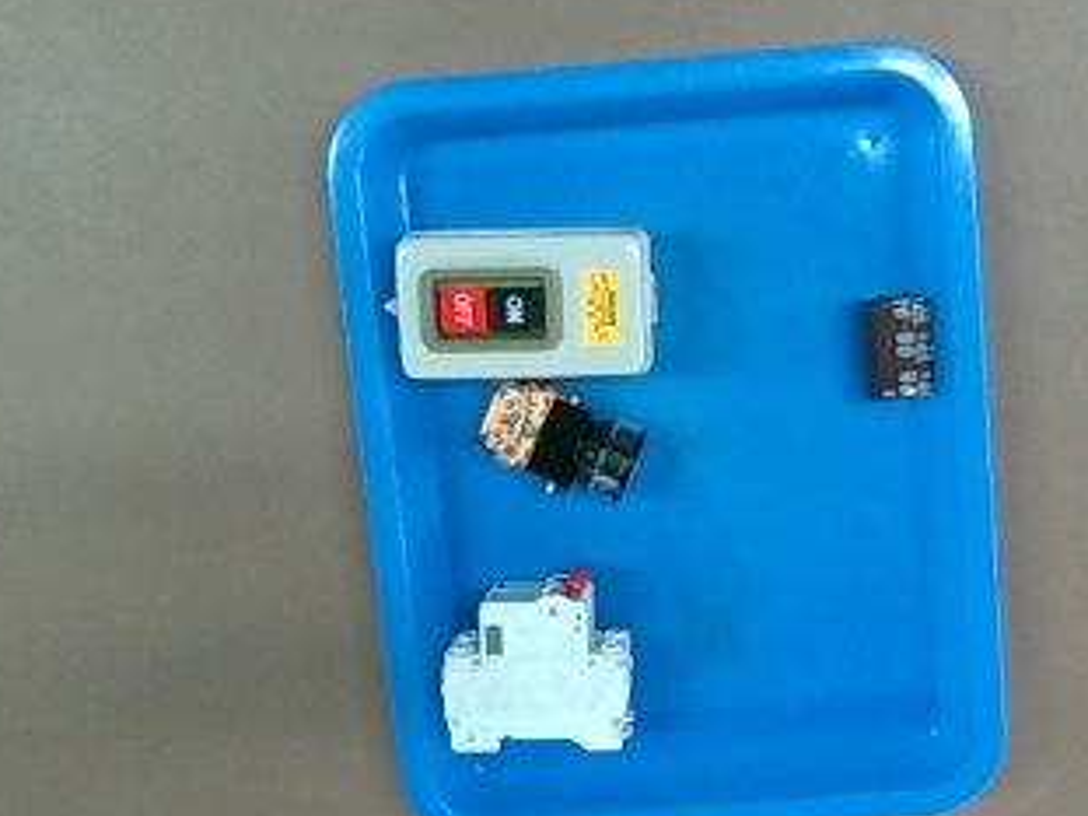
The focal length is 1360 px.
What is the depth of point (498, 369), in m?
0.543
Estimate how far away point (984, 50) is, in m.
0.576
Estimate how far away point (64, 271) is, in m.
0.584
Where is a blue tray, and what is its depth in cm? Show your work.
Pixel: (795, 555)
Edges: (366, 473), (987, 422)
Size in the image = √((987 - 366)² + (473 - 422)²) = 623 px
Physical size ≈ 26.4 cm
Distance = focal length · physical size / size in the image = 1360 · 26.4 / 623 = 57.6 cm
